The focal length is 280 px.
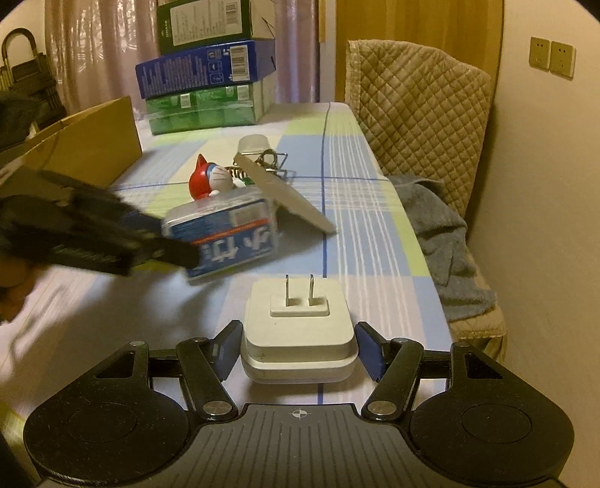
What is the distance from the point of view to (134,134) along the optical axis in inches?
16.90

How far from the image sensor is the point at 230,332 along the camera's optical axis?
0.388ft

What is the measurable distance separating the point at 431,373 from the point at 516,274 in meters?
0.767

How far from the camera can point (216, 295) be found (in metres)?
0.214

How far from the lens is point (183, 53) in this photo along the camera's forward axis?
42.4 cm

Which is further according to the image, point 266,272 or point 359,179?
point 359,179

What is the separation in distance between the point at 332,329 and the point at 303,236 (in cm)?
15.1

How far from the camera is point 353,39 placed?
551 mm

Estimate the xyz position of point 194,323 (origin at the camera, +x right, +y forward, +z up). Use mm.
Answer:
(-77, 194, -47)

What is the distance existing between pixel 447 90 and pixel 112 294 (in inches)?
32.30

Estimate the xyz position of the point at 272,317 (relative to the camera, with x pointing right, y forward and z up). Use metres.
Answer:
(-0.012, 0.133, -0.028)

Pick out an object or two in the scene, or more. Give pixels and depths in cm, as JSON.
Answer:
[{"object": "prongs", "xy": [311, 291], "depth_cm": 13.9}, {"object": "white plug adapter", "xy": [298, 330], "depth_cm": 12.5}]

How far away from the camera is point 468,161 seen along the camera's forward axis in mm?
676

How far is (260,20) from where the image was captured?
440 mm

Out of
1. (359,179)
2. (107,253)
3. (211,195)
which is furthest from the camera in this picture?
(359,179)

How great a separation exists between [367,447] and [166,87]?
66.8 centimetres

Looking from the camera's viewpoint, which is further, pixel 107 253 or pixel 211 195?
pixel 211 195

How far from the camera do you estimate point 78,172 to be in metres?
0.303
